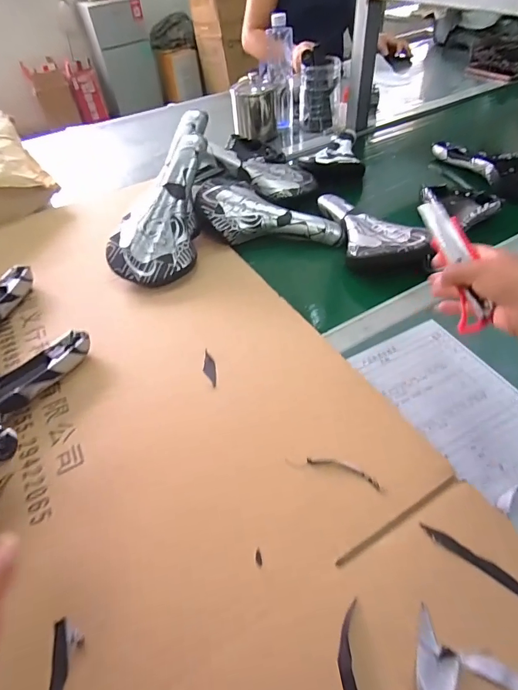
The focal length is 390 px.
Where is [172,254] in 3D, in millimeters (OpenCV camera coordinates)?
(-132, -139, 595)

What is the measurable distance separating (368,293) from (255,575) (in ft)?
1.41

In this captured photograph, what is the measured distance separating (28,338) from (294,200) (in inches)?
20.56

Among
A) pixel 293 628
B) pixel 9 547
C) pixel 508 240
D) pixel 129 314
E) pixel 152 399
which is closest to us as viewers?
pixel 9 547

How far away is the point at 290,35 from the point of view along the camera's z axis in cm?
90.7

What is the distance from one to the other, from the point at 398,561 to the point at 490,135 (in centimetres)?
169.9

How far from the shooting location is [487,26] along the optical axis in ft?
4.36

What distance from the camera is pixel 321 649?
0.29 metres

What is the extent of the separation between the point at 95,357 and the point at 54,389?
62 millimetres

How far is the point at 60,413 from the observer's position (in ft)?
1.49

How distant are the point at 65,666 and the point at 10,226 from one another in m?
0.73

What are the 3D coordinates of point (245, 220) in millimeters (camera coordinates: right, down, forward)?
(-23, -210, 656)

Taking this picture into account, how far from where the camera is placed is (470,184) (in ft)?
2.69

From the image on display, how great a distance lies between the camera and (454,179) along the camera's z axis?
0.85m

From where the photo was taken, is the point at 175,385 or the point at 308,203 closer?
the point at 175,385

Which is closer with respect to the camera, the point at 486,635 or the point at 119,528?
the point at 486,635

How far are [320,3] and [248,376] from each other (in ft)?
5.16

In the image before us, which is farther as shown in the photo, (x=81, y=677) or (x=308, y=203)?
(x=308, y=203)

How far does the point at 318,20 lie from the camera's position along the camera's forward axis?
142.3 cm

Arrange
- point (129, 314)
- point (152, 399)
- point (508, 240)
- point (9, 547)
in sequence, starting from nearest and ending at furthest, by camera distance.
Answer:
point (9, 547) → point (152, 399) → point (129, 314) → point (508, 240)

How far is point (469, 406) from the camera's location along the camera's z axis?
44.2 cm

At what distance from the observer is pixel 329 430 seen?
0.41 m

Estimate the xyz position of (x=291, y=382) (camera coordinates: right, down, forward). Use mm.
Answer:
(38, 43, 453)
